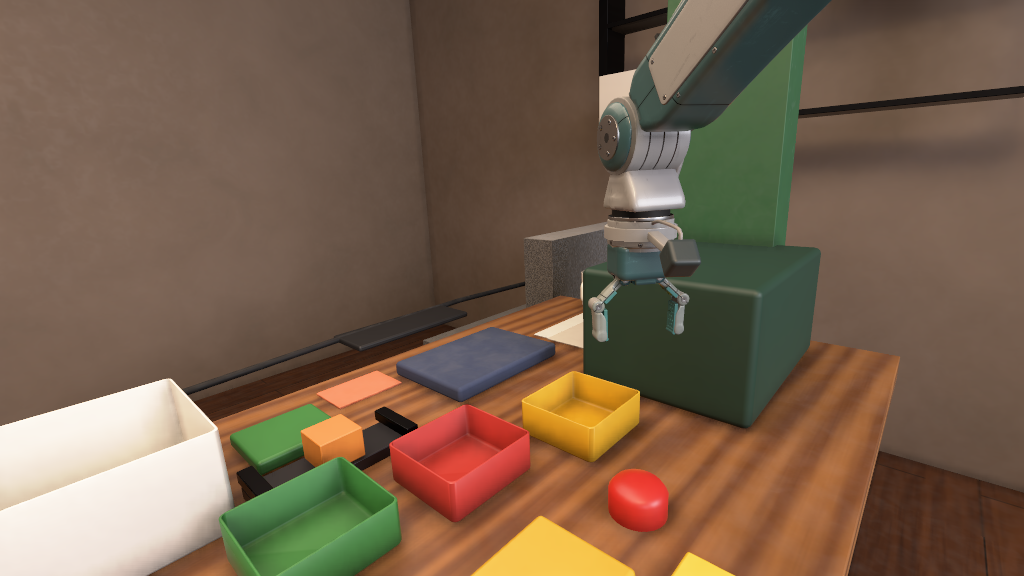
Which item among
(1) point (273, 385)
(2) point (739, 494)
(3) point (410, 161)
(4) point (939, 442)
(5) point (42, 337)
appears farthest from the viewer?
(3) point (410, 161)

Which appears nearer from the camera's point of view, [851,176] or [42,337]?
[851,176]

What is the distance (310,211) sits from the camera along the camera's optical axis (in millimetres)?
2781

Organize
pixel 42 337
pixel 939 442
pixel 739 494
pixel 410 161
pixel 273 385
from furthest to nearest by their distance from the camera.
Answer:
pixel 410 161 > pixel 273 385 > pixel 42 337 > pixel 939 442 > pixel 739 494

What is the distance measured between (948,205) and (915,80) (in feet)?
1.40

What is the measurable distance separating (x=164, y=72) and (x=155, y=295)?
1.07 metres

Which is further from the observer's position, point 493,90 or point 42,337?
point 493,90

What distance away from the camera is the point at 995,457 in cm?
157.8

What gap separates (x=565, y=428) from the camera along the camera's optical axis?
2.136 feet

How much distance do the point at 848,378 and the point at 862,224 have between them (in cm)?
114.6

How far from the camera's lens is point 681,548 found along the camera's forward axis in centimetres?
48.8

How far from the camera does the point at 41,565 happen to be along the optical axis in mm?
419

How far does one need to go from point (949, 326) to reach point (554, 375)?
1.57 m

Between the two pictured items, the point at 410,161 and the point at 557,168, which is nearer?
the point at 557,168

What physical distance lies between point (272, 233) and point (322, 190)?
1.300 feet

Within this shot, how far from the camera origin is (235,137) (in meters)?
2.44

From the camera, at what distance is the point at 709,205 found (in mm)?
1028

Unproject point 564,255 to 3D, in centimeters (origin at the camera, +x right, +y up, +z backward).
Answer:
(17.1, 10.6, -150.8)

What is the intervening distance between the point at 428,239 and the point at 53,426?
2932mm

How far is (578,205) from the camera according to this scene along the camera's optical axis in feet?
8.23

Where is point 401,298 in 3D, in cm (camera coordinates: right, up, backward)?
(-80.0, -7.6, -334.8)

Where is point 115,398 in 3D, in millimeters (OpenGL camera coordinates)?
(-526, -147, -613)

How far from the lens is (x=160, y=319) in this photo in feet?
7.56
